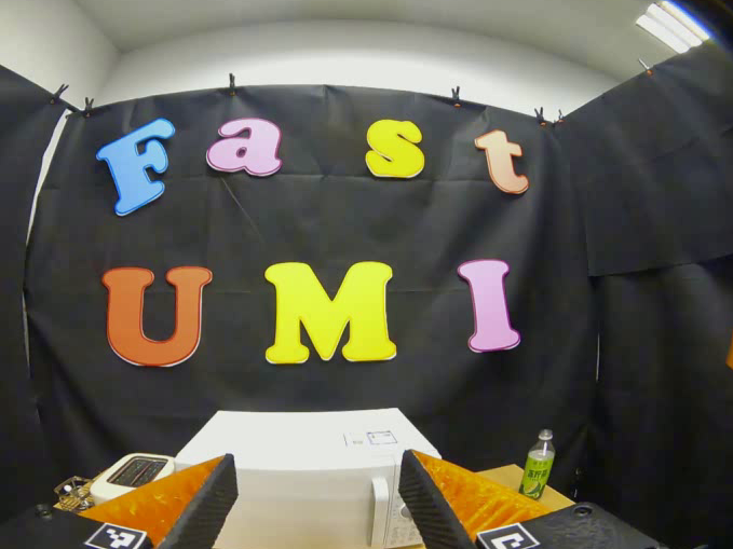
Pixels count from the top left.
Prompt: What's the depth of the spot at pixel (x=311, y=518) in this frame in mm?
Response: ~389mm

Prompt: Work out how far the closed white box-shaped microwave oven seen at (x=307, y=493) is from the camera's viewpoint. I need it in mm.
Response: ~392mm

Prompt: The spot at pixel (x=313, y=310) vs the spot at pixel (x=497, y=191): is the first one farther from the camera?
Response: no

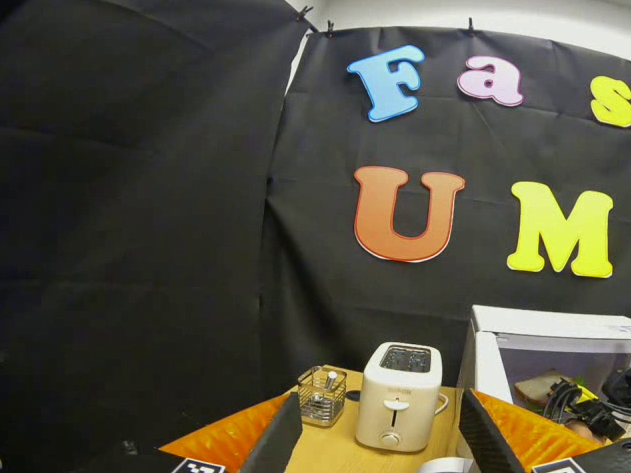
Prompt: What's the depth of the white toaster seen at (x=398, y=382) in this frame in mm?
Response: ~397mm

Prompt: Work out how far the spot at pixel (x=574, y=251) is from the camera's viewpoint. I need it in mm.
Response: ~658mm

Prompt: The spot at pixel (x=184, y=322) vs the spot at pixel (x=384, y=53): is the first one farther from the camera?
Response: no

